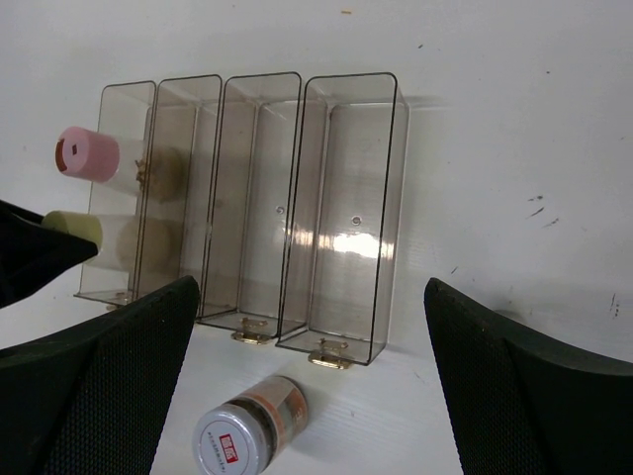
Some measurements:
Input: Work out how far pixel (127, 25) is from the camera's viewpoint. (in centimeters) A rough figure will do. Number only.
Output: 48
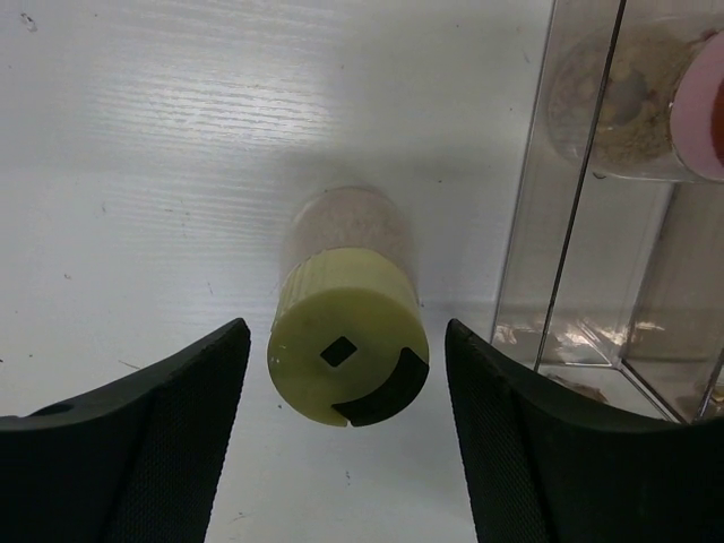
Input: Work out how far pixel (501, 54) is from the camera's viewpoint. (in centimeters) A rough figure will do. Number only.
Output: 19
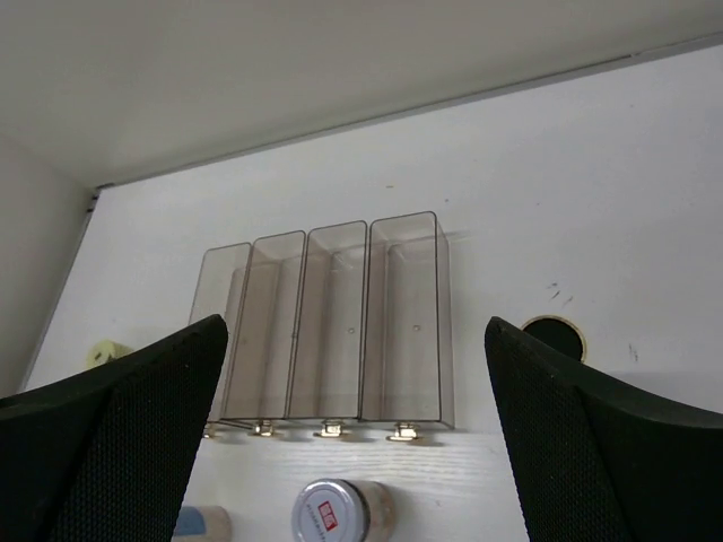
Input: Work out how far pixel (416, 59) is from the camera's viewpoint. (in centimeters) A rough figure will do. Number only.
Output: 59
